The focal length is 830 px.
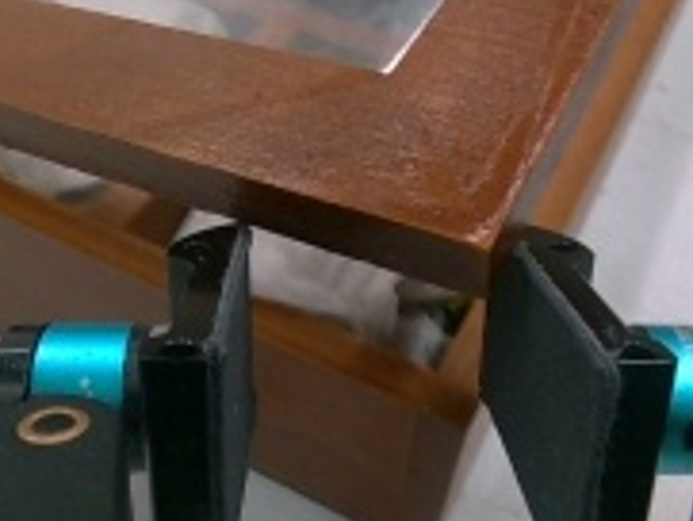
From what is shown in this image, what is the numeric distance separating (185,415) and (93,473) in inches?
0.53

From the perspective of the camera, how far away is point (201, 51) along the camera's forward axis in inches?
4.55

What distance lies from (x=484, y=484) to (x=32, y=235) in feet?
0.310

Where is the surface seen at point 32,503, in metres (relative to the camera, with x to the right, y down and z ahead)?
(-0.023, 0.018, 0.060)

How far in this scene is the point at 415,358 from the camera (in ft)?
0.358

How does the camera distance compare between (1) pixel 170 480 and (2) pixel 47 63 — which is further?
(2) pixel 47 63

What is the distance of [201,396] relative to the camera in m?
0.075

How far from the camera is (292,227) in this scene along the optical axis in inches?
3.84

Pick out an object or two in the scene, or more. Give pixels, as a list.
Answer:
- glass-paned lid (254, 113)

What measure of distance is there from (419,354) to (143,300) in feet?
0.131

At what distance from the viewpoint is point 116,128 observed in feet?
0.337

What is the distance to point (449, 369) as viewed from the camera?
10.5 centimetres

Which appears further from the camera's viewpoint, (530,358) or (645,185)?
(645,185)

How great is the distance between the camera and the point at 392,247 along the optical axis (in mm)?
93

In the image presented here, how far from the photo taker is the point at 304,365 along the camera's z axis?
4.53 inches

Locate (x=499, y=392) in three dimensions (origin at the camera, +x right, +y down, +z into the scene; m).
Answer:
(0.018, 0.015, 0.098)

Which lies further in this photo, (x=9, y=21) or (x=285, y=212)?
(x=9, y=21)
